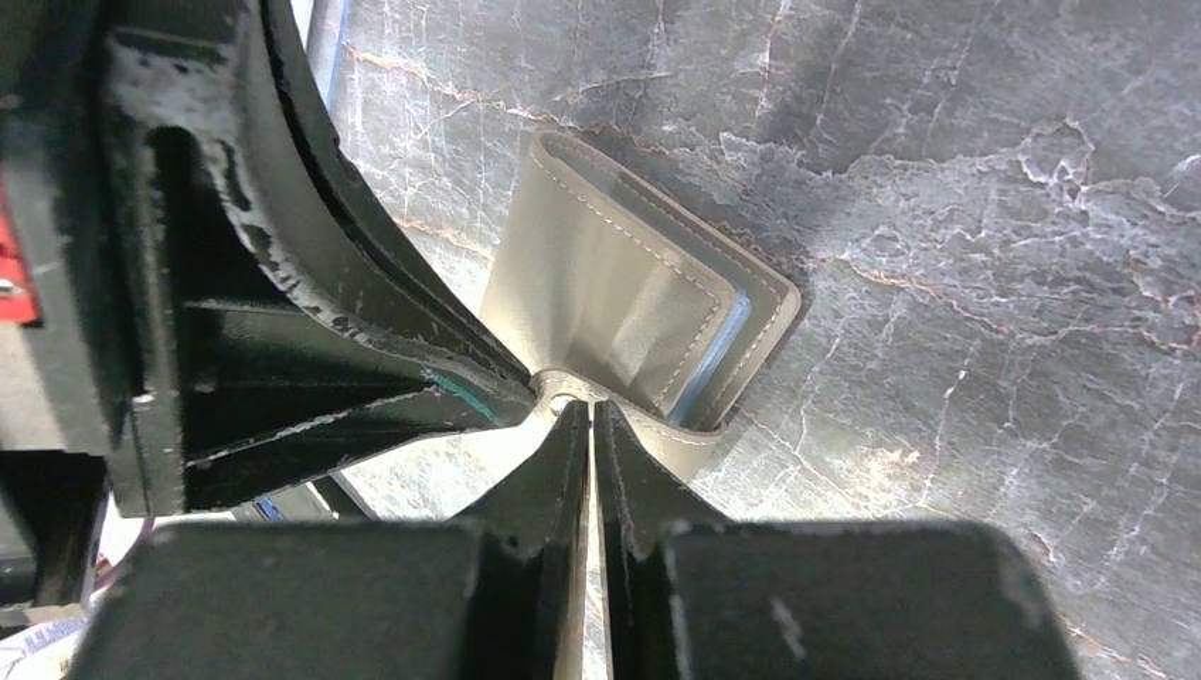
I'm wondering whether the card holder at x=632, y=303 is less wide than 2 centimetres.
No.

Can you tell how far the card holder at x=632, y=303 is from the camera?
About 14.5 centimetres.

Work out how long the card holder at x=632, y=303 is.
About 8.0 centimetres.

